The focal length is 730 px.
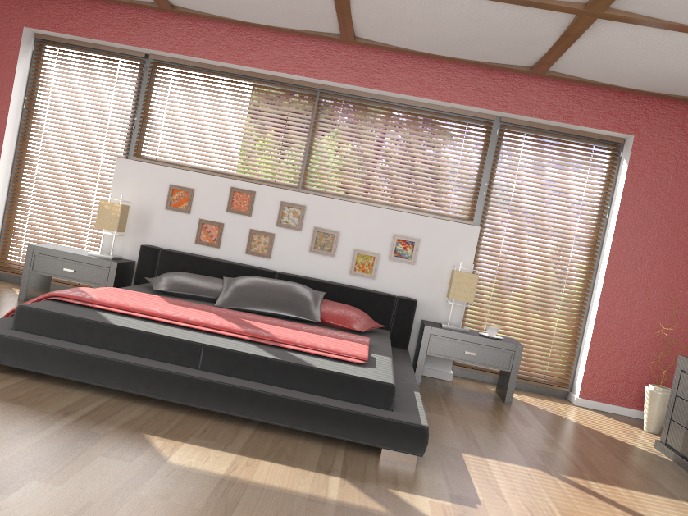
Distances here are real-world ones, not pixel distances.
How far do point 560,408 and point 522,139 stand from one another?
2097 millimetres

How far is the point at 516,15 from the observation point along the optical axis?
13.8ft

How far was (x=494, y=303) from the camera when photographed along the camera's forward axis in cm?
587

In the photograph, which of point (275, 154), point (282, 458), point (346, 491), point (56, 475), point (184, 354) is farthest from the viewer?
point (275, 154)

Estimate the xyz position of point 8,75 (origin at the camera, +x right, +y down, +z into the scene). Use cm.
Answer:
(-274, -149, 584)

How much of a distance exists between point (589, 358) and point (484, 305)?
877 millimetres

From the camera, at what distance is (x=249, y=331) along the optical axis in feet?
12.3

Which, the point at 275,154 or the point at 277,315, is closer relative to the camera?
the point at 277,315

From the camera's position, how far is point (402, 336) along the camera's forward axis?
5.44 m

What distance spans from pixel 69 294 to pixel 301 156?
2.61 metres

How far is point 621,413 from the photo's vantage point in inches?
222

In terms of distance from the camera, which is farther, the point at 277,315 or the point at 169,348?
the point at 277,315

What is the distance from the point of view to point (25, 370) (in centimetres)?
344

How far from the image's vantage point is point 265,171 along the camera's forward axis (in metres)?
5.93

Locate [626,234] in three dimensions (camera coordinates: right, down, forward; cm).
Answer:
(214, -18, 563)

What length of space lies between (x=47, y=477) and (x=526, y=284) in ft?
14.2

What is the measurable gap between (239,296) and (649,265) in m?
3.12

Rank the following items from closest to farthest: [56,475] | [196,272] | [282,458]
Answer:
[56,475]
[282,458]
[196,272]

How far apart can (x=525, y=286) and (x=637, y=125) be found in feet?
4.85

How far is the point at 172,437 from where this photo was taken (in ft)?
9.52

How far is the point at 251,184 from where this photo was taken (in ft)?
18.6

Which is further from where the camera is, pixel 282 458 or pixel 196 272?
pixel 196 272

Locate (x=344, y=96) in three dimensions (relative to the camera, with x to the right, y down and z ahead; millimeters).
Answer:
(-1, -1308, 5900)
